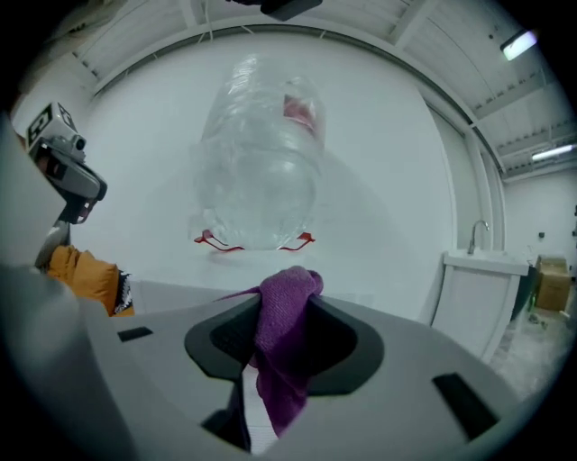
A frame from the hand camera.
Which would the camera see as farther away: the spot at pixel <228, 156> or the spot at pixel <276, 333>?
The spot at pixel <228, 156>.
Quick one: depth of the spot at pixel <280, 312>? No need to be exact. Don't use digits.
Nine centimetres.
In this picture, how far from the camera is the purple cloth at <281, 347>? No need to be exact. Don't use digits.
Nine centimetres.
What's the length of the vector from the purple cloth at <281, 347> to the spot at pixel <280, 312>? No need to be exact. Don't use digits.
Three centimetres.
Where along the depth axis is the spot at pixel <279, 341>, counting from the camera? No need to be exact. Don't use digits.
Nine centimetres.
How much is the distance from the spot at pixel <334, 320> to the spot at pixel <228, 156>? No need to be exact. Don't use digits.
Twenty centimetres.
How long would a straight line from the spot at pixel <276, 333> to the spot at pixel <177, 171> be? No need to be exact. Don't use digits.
Thirty-two centimetres.
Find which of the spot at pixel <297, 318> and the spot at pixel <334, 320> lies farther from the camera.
The spot at pixel <297, 318>.
